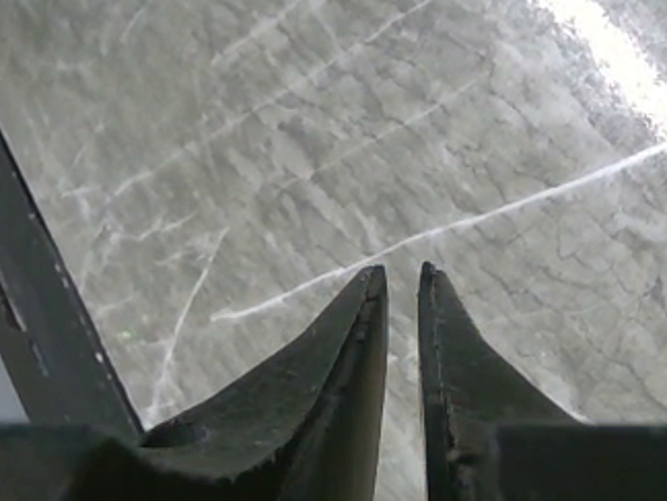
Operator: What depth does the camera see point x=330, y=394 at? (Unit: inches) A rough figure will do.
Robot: 4 inches
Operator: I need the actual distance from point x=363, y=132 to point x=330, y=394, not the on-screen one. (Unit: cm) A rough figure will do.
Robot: 21 centimetres
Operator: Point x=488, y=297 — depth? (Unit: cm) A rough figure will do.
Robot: 27 centimetres
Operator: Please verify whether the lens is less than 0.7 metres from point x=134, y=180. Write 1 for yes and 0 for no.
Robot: 1
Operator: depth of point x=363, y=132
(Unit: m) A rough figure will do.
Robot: 0.30 metres
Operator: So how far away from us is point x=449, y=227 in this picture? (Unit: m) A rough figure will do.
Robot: 0.28 metres
